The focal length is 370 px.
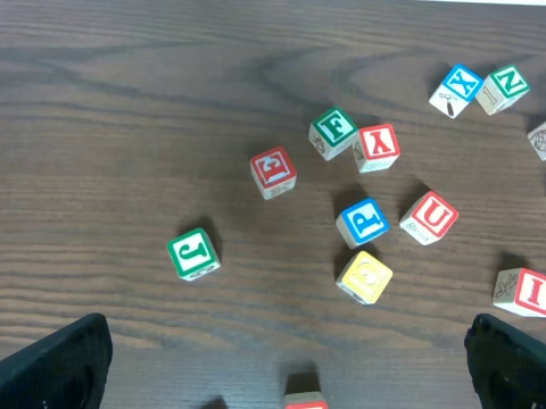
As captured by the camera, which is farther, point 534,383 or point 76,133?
point 76,133

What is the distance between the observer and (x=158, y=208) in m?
0.327

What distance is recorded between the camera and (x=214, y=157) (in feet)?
1.115

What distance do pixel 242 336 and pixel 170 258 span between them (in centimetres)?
8.9

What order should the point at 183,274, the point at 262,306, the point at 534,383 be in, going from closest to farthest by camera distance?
the point at 534,383 < the point at 183,274 < the point at 262,306

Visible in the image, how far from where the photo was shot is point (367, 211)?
29.5 cm

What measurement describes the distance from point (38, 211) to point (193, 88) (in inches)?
6.99

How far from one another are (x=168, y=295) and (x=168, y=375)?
0.061m

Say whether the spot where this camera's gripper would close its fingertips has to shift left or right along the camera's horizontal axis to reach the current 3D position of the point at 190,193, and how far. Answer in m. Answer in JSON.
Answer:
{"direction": "left", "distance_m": 0.075}

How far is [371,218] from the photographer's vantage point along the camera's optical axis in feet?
0.964

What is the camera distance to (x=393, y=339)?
0.297 meters

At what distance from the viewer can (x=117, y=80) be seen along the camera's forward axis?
361mm

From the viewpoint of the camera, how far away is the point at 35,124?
0.348 meters

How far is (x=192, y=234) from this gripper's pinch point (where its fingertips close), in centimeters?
20.5

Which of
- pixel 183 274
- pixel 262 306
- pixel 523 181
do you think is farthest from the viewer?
pixel 523 181

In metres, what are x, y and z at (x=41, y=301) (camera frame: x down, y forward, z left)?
(0.079, 0.305, 0.188)

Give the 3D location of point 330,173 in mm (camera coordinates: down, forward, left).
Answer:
(-28, 336, -53)

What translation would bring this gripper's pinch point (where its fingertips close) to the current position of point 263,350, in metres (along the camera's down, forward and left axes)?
(0.083, 0.200, 0.010)

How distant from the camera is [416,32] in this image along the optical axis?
1.244ft

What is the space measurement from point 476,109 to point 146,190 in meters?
0.323

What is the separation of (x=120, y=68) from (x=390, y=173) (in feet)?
0.917

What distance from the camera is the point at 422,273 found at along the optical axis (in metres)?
0.312

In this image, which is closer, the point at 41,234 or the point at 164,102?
the point at 41,234

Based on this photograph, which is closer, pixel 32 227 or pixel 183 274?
pixel 183 274

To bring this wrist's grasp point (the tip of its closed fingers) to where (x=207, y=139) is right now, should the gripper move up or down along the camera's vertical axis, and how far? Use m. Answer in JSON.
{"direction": "up", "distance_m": 0.094}

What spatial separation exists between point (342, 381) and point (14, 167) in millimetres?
338

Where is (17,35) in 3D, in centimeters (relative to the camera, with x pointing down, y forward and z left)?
(-16.9, 37.5, 25.5)
